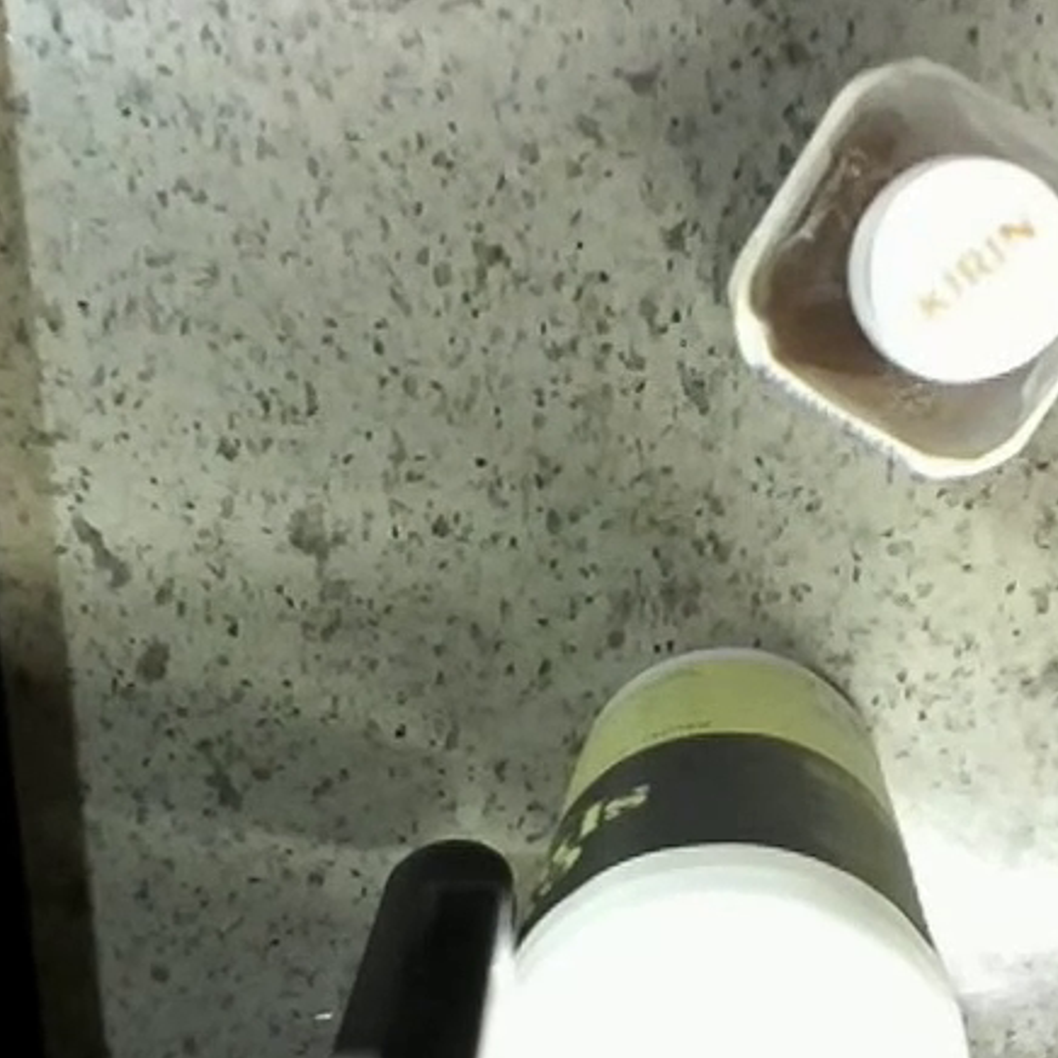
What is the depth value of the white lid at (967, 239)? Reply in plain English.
Seen from the camera, the white lid at (967, 239) lies at a depth of 24.6 centimeters.

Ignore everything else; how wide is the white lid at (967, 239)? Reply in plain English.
The width across the white lid at (967, 239) works out to 3.2 centimeters.

